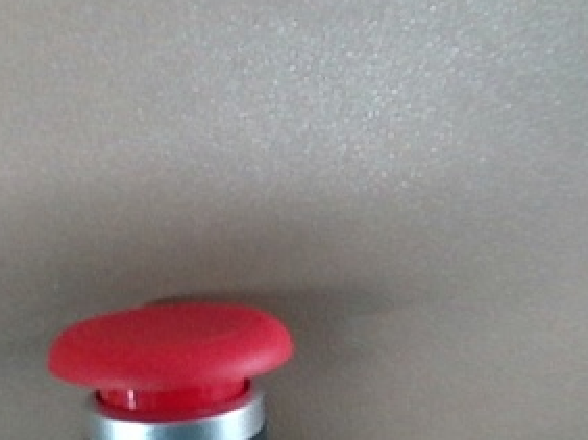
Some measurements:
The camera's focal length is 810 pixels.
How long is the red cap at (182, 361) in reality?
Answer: 37 millimeters
